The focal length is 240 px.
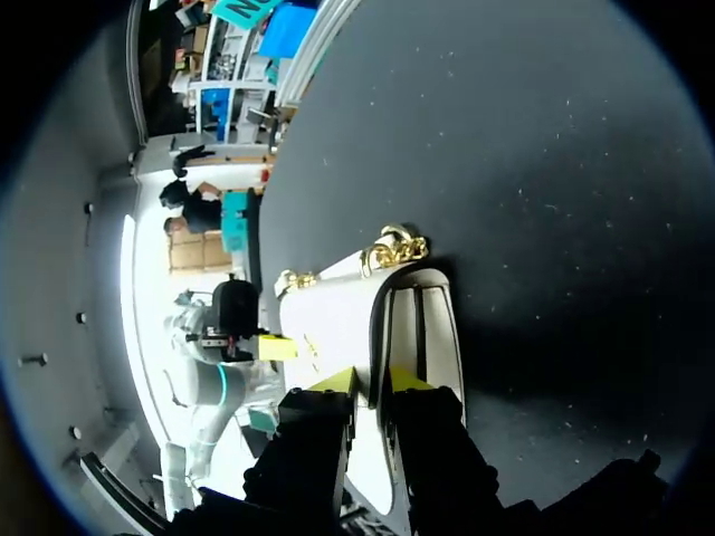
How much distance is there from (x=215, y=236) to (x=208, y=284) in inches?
25.20

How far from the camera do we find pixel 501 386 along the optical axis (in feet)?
0.28

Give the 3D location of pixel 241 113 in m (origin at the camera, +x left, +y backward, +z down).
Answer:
(1.665, -2.177, -2.131)

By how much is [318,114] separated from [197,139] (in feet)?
11.70

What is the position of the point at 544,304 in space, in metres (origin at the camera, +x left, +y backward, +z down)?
(-0.065, -0.070, 0.010)

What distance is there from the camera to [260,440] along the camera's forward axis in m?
2.33

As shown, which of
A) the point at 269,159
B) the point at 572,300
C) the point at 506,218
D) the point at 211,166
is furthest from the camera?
the point at 269,159

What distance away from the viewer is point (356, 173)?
17.4cm

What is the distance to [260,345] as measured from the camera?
0.737ft

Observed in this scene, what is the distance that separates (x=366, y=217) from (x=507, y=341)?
0.407 feet

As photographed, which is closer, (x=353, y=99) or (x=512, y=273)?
(x=512, y=273)

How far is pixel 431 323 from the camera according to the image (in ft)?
0.37

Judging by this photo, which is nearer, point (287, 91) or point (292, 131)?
point (292, 131)

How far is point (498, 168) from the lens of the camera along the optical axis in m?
0.08

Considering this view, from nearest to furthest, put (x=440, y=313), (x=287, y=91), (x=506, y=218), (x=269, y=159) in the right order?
(x=506, y=218) → (x=440, y=313) → (x=287, y=91) → (x=269, y=159)

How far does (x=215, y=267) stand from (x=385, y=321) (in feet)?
10.54

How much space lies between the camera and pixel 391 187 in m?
0.14

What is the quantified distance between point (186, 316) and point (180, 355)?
0.08 metres

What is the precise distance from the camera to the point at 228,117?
83.55 inches

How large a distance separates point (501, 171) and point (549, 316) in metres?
0.06

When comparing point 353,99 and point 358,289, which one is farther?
point 353,99

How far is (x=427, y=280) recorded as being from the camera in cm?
11.3

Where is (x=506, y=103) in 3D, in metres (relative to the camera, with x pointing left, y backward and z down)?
(-0.058, -0.068, -0.075)
